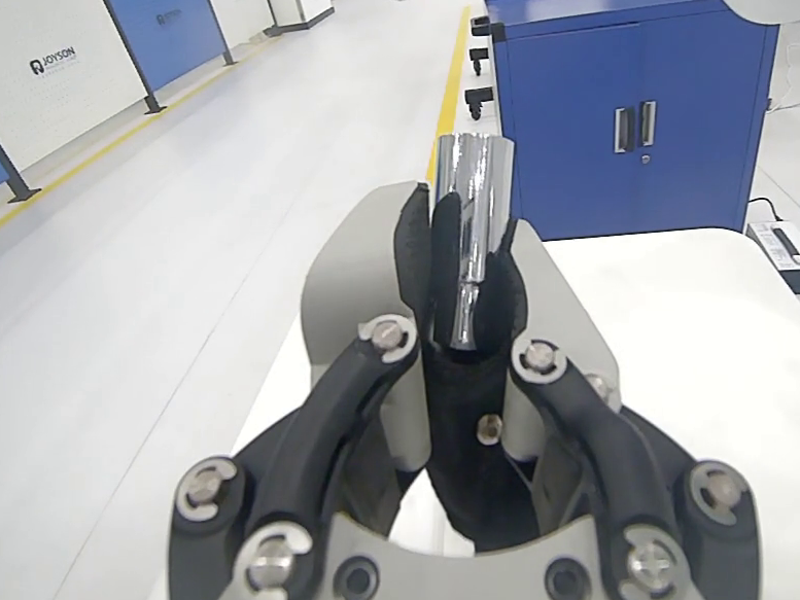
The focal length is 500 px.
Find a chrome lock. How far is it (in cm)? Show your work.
Position in the image: (479, 175)
Edge pixels: (464, 348), (476, 132)
Apparent size = √((476 - 464)² + (348 - 132)²) = 216 px
Actual size ≈ 5.0 cm
Distance from the camera = focal length · actual size / apparent size = 500 · 5.0 / 216 = 11.6 cm
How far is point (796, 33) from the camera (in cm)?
340.7
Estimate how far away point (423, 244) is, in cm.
11.3
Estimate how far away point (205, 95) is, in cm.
421.1
